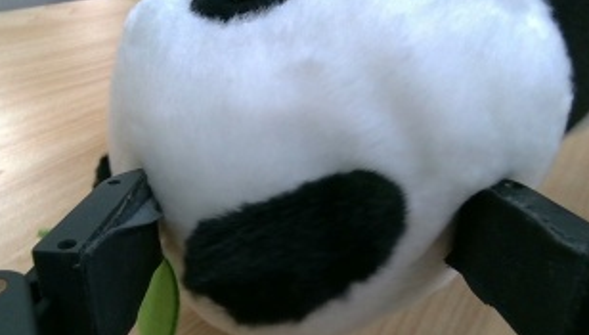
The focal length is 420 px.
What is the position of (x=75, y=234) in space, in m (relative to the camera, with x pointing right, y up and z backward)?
(-0.036, -0.011, -0.065)

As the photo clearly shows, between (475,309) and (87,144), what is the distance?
0.751 ft

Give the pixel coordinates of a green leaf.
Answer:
(159,320)

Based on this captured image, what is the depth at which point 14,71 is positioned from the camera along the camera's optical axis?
276mm

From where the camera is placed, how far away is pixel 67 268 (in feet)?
0.198

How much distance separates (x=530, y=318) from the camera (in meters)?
0.073

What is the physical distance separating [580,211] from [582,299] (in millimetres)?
288

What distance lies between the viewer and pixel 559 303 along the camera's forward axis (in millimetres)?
67

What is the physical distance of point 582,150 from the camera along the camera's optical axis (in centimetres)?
38.5

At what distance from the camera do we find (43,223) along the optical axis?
0.185m

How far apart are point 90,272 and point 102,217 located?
0.011 meters

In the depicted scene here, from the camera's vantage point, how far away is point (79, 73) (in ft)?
0.964

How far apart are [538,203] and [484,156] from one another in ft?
0.042

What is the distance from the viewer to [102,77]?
0.973 ft

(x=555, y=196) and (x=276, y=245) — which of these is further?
(x=555, y=196)

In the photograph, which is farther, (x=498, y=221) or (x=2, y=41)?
(x=2, y=41)

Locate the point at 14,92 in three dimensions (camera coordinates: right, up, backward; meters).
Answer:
(-0.181, 0.048, -0.258)

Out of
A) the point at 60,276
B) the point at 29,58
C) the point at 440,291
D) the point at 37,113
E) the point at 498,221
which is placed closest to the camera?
the point at 60,276
